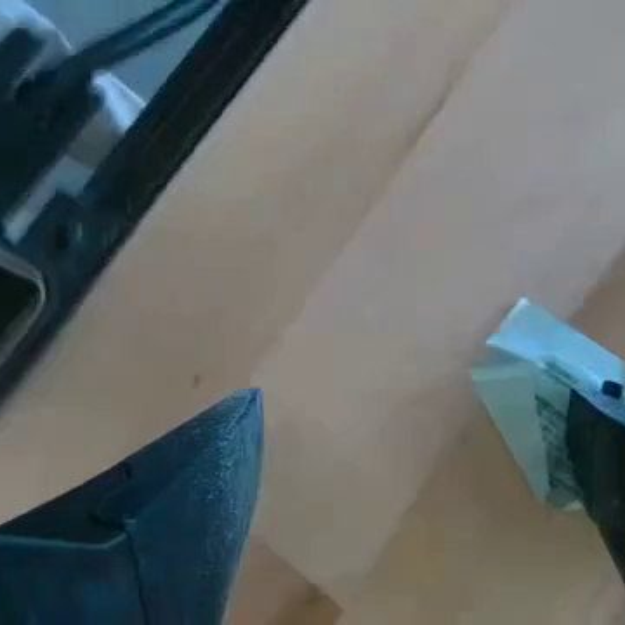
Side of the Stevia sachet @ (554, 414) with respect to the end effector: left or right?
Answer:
right
